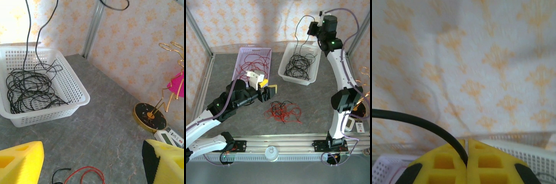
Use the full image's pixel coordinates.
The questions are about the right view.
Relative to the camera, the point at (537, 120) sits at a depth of 0.37 m.
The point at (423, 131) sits 0.50 m from the camera.
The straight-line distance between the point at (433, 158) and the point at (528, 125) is 0.37 m.
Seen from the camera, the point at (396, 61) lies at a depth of 0.32 m.
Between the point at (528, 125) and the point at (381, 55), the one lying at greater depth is the point at (528, 125).
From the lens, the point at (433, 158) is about 0.07 m away.
